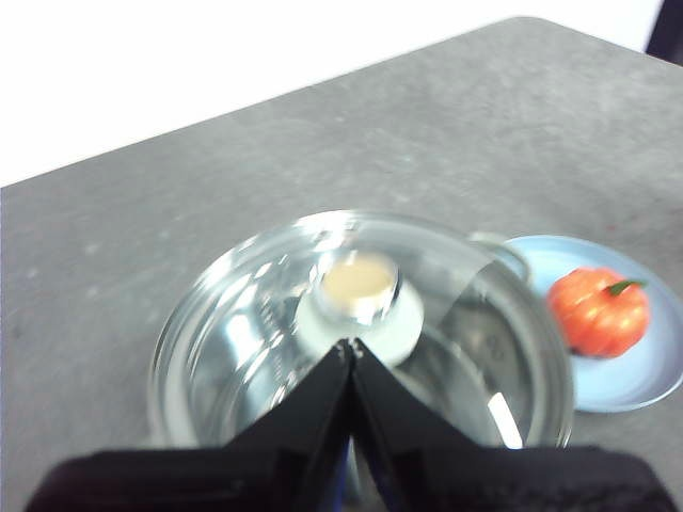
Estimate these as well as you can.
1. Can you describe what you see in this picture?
My dark gripper is over a large, shiny, round piece of cookware with a pale knob-like object at its middle, next to a light-blue plate holding an orange pumpkin on a grey surface.
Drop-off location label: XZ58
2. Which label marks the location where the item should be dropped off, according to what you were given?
XZ58
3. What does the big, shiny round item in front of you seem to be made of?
Shiny metal, possibly with glass
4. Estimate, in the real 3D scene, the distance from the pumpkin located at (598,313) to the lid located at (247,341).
28.4 centimetres.
